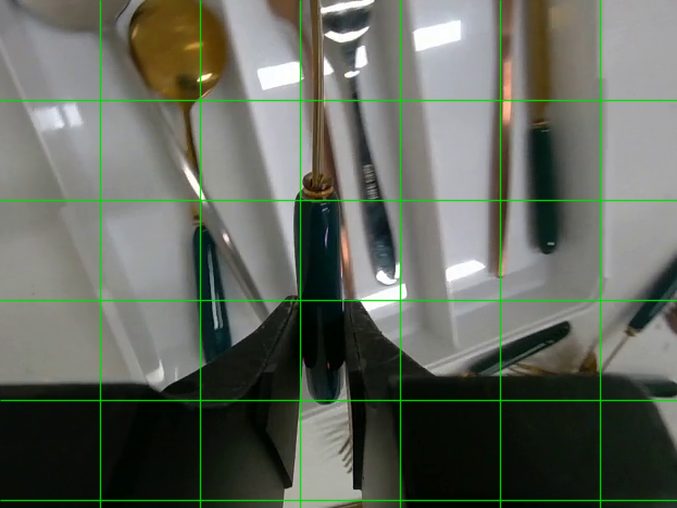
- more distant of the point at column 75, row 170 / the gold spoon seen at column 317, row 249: the point at column 75, row 170
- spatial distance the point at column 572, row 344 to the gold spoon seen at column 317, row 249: 292 millimetres
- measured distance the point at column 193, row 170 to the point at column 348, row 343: 138 millimetres
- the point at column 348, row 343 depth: 100 millimetres
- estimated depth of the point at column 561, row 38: 238 millimetres
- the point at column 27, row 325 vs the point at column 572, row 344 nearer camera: the point at column 27, row 325
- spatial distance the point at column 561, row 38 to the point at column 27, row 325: 320 millimetres
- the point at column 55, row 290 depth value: 206 millimetres
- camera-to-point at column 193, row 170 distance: 202 millimetres
